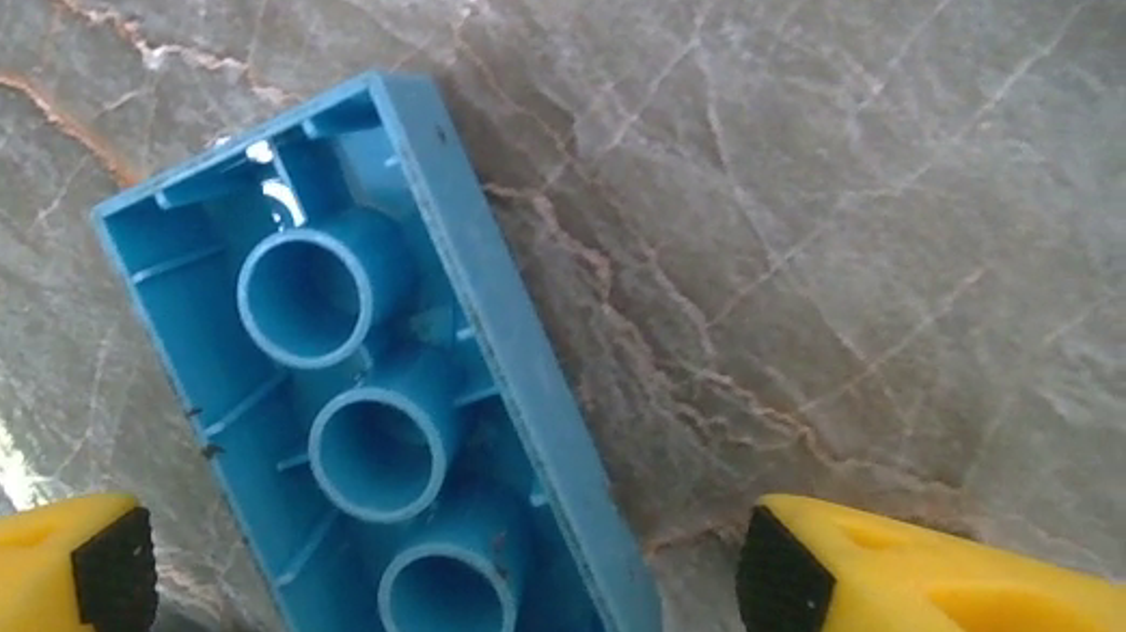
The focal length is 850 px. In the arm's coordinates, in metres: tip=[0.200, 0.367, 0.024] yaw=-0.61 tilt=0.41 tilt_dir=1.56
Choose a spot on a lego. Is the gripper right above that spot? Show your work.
Lego: pixel (333, 303)
Spot straight below the gripper: (448, 532)
Error right in the image ≈ -0.012 m
Error up in the image ≈ 0.026 m
Image right, in the arm's axes = (cos(yaw), sin(yaw)) = (cos(-0.61), sin(-0.61)) = (0.820, -0.573)
Image up, in the arm's axes = (-sin(yaw), cos(yaw)) = (0.573, 0.820)
Move = error right × image right + error up × image up = -0.012 × (0.820, -0.573) + 0.026 × (0.573, 0.820) = (0.005, 0.028) m
Goal = tip + move = (0.200, 0.367) + (0.005, 0.028) = (0.205, 0.395) m
Length of the move = √(0.005² + 0.028²) = 0.028 m
Lined up (within 0.02 m)? 0.028 ≥ 0.02, so no
